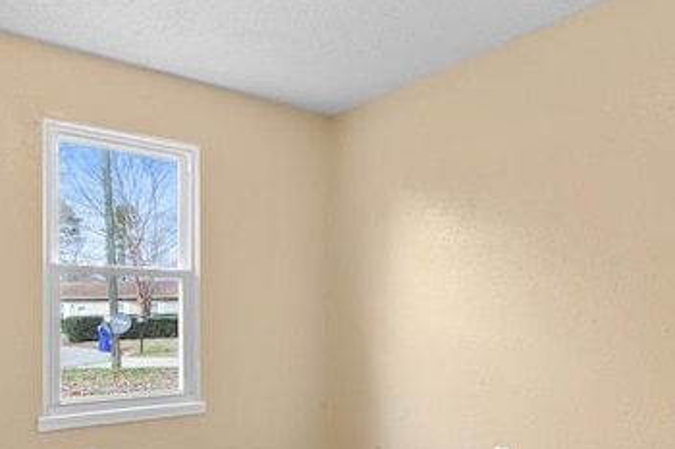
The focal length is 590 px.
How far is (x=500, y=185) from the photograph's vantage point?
3.23m

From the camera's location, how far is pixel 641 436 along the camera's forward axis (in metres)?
2.59

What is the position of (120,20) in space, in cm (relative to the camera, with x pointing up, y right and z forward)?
(96, -103, 275)

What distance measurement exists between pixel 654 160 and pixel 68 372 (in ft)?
9.44

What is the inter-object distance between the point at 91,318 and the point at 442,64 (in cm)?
240

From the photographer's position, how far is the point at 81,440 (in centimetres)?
278

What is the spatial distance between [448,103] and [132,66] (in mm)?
1790

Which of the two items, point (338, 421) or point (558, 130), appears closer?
point (558, 130)

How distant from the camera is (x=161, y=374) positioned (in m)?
3.23

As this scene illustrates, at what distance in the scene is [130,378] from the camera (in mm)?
3086

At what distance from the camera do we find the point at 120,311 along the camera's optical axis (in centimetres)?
310

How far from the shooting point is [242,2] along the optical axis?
2695 millimetres

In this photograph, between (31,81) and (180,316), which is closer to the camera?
(31,81)

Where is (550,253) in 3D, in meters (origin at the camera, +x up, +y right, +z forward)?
(-0.15, 0.99, 2.98)

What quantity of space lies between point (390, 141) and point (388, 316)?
1098mm

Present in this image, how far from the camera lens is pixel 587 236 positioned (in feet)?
9.40

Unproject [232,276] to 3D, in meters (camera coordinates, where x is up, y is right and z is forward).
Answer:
(-0.33, -0.66, 3.58)

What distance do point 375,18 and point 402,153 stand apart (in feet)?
3.30

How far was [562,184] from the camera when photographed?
9.78ft

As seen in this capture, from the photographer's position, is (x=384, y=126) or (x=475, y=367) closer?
(x=475, y=367)

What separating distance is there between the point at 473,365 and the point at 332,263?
49.9 inches
